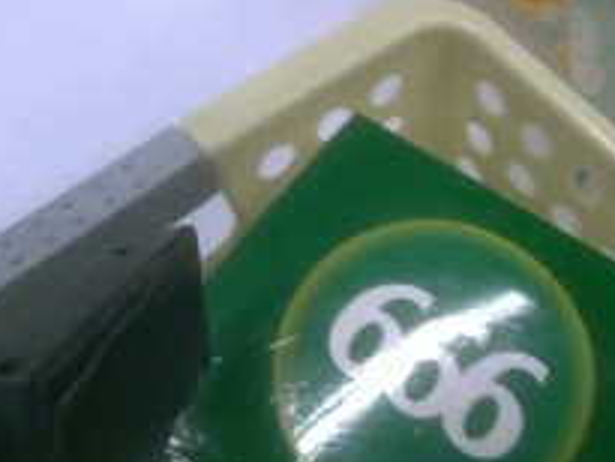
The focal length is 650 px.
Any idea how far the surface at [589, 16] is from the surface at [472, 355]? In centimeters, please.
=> 11.7 centimeters
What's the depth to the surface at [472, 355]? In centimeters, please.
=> 11.0 centimeters
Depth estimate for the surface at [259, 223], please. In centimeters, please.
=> 12.6 centimeters
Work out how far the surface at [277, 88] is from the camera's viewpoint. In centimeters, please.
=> 13.6 centimeters
